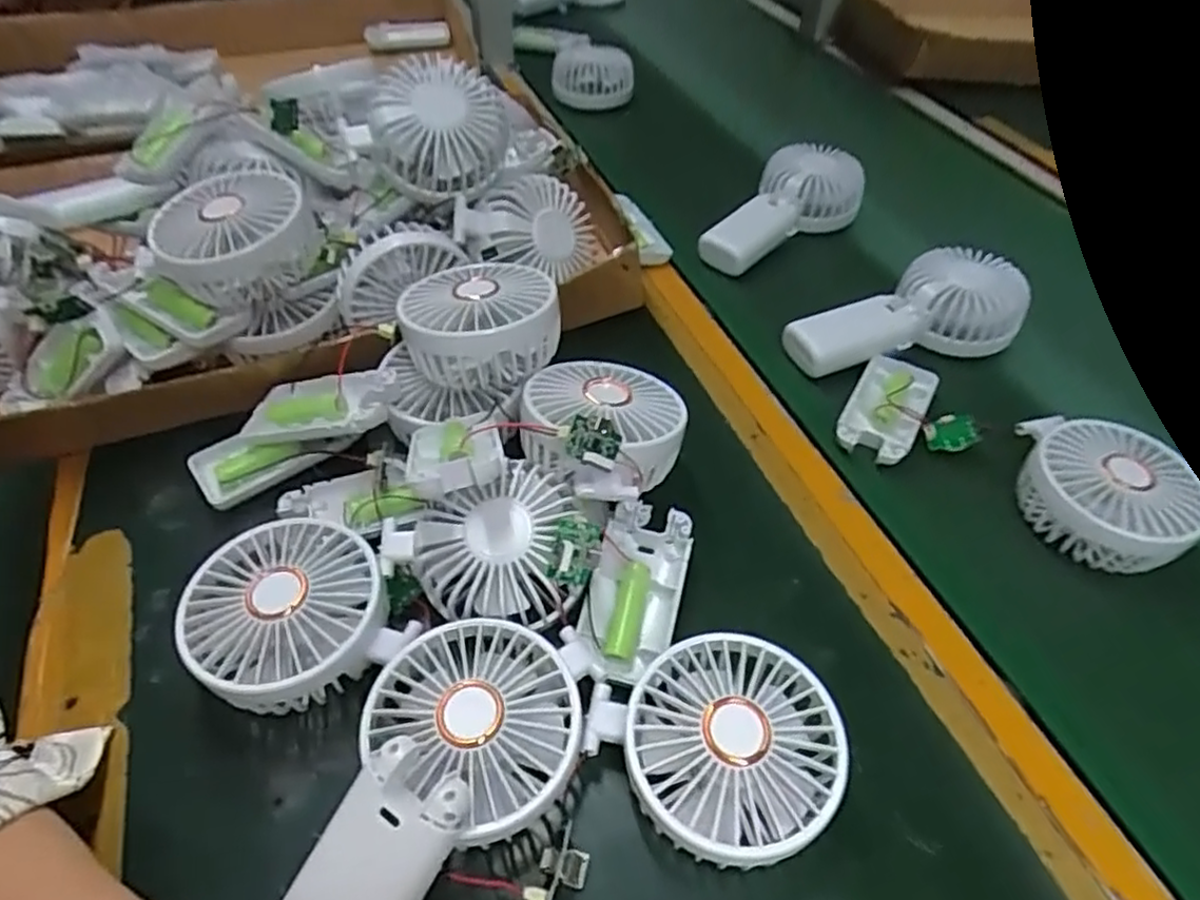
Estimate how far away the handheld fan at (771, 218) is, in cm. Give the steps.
Edges: (698, 244), (863, 168)
True span ≈ 15.0 cm
Span in the image = √((863 − 698)² + (244 − 168)²) = 182 px
Focal length ≈ 710 px
Distance from the camera = focal length × true span / span in the image = 710 × 15.0 / 182 = 58.5 cm
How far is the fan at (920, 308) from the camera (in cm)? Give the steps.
Edges: (784, 327), (1030, 294)
True span ≈ 17.5 cm
Span in the image = √((1030 − 784)² + (327 − 294)²) = 248 px
Distance from the camera = focal length × true span / span in the image = 710 × 17.5 / 248 = 50.1 cm
